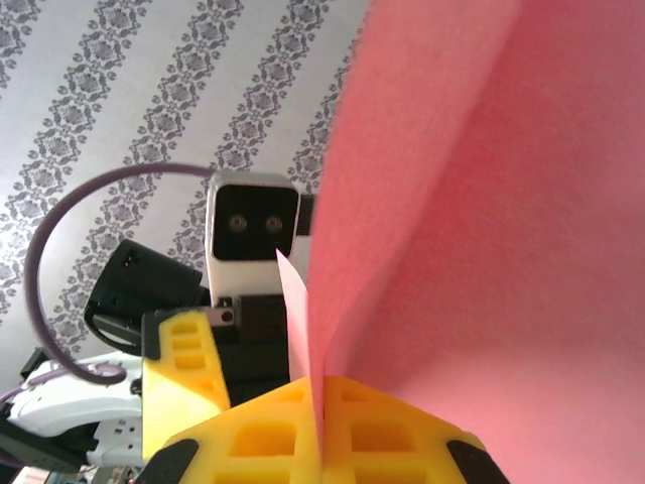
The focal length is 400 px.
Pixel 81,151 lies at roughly 67.5 cm from the camera.
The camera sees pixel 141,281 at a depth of 24.4 cm.
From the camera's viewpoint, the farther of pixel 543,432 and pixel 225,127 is pixel 225,127.
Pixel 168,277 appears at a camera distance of 25.6 cm.
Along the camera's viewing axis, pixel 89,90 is 65.8 cm out.
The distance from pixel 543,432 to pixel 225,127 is 68.8 cm.
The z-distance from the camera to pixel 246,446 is 6.9 cm.
